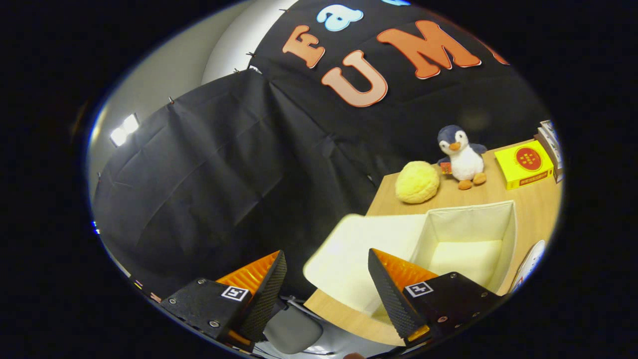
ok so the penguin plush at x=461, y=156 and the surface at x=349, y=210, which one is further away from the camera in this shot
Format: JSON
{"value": "surface at x=349, y=210"}

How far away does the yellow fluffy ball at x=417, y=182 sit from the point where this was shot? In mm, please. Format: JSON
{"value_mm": 460}

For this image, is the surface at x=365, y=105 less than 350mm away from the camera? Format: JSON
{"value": false}

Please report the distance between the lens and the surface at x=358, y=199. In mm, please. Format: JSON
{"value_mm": 1036}

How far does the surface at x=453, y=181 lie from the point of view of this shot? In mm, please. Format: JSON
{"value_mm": 455}

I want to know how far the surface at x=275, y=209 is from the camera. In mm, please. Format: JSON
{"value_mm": 808}

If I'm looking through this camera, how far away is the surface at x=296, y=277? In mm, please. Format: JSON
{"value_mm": 812}

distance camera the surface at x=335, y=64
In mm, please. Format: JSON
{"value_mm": 580}

